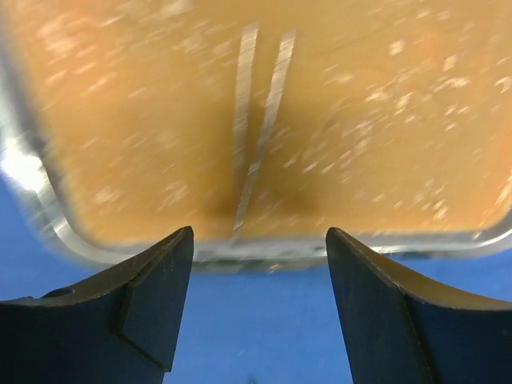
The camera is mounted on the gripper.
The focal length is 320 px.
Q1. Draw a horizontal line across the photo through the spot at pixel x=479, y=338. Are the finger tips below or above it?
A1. above

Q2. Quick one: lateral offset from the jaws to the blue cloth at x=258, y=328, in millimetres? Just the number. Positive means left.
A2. 1

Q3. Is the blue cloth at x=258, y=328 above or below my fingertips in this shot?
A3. below

